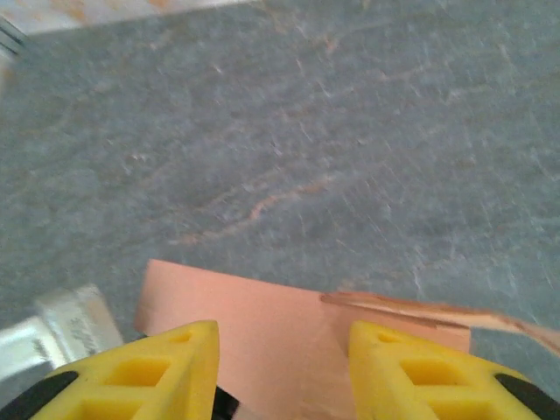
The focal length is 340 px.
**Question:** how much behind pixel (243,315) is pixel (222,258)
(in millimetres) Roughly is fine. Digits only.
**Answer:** 217

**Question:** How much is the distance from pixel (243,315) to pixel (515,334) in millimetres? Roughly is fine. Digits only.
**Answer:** 237

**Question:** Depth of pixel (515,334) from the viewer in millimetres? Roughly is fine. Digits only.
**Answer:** 254

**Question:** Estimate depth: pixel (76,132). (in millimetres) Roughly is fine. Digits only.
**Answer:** 451

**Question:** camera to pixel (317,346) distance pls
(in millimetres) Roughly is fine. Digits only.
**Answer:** 96

